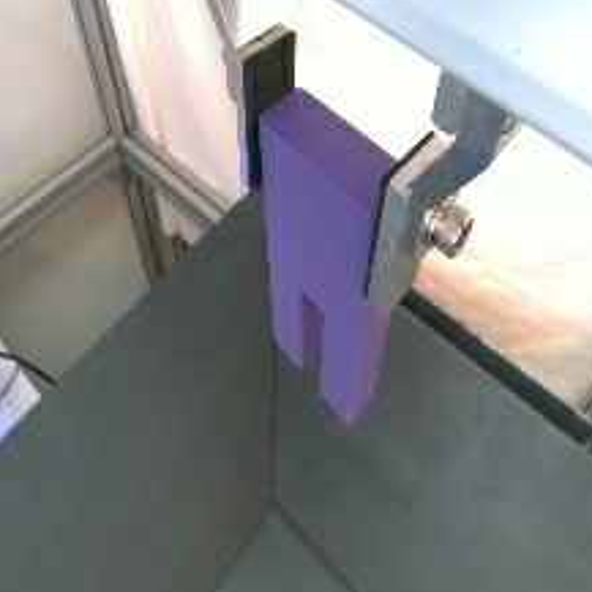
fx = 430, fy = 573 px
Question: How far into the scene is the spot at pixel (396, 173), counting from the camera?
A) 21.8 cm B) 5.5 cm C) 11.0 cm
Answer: C)

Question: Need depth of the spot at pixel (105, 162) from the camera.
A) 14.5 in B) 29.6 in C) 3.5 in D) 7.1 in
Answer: B)

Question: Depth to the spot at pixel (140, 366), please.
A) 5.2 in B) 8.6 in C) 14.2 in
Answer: C)

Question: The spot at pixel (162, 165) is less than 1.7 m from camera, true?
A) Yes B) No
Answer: A)

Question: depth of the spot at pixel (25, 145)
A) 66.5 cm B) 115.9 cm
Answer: A)

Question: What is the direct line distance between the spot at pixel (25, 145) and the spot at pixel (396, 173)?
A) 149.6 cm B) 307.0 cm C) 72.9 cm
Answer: C)

